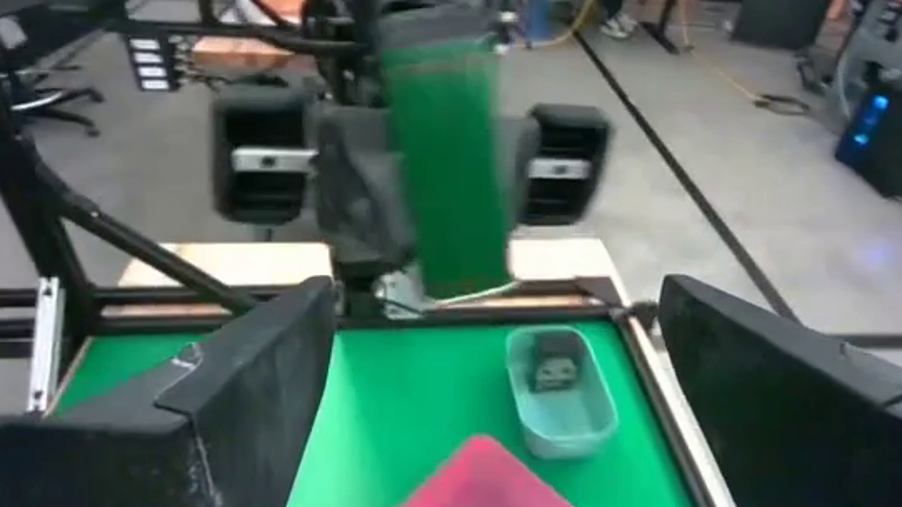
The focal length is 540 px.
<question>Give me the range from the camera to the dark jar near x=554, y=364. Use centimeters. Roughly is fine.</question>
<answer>66 cm</answer>
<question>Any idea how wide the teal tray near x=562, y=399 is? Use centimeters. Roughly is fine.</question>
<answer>12 cm</answer>
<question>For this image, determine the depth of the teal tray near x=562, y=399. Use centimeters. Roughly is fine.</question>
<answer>68 cm</answer>
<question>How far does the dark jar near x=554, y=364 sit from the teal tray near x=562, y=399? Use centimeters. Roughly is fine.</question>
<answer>6 cm</answer>
